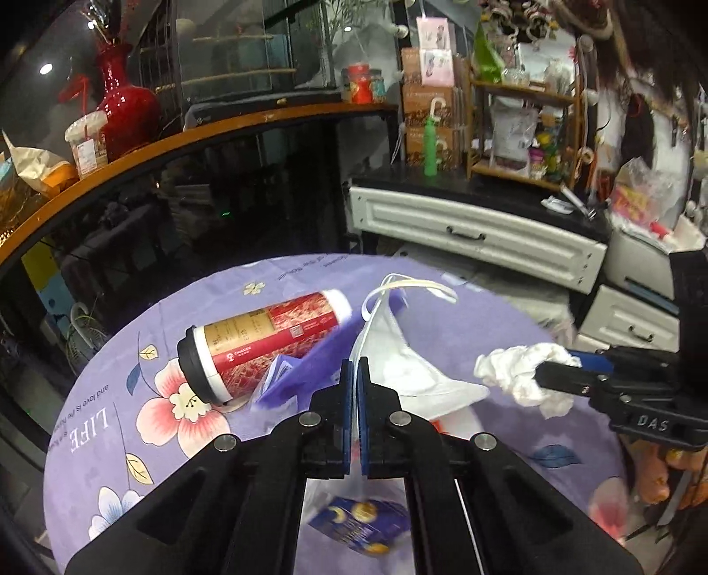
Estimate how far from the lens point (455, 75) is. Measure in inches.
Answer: That's 24.7 inches.
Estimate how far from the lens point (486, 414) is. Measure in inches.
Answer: That's 8.8 inches.
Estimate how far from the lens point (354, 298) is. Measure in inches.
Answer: That's 14.9 inches.
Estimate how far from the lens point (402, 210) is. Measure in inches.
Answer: That's 30.3 inches.
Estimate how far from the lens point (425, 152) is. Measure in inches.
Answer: That's 30.0 inches.
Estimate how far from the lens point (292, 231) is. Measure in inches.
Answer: That's 61.2 inches.
